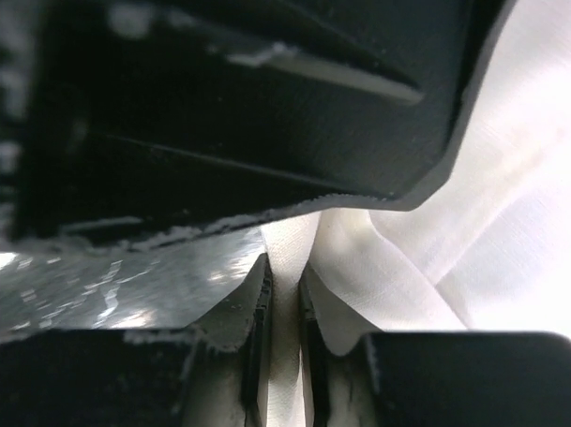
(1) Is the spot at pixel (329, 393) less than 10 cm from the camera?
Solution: Yes.
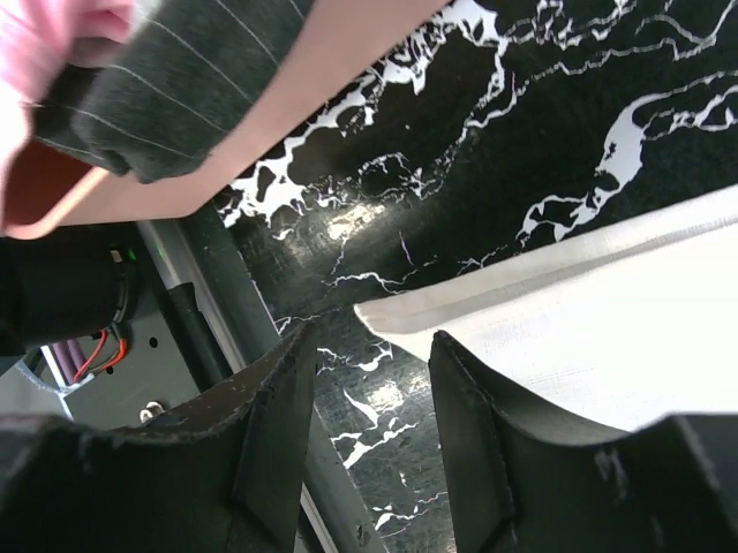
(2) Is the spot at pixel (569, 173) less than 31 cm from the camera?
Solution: Yes.
